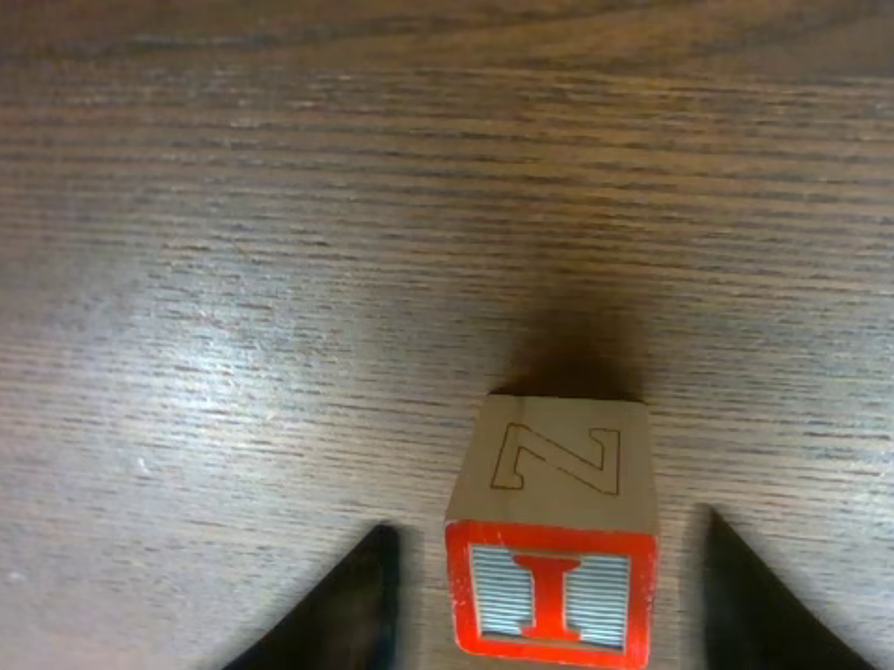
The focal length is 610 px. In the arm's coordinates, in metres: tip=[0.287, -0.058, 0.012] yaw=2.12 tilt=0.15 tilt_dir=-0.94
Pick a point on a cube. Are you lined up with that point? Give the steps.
Cube: pixel (552, 512)
Where the gripper would land: (523, 549)
Offset right in the image ≈ 0.005 m
Offset up in the image ≈ 0.014 m
Image right, in the arm's axes = (cos(yaw), sin(yaw)) = (cos(2.12), sin(2.12)) = (-0.522, 0.853)
Image up, in the arm's axes = (-sin(yaw), cos(yaw)) = (-0.853, -0.522)
Move = offset right × image right + offset up × image up = 0.005 × (-0.522, 0.853) + 0.014 × (-0.853, -0.522) = (-0.015, -0.003) m
Target = tip + move = (0.287, -0.058) + (-0.015, -0.003) = (0.272, -0.061) m
Length of the move = √((-0.015)² + (-0.003)²) = 0.015 m
Lined up (within 0.02 m)? 0.015 < 0.02, so yes
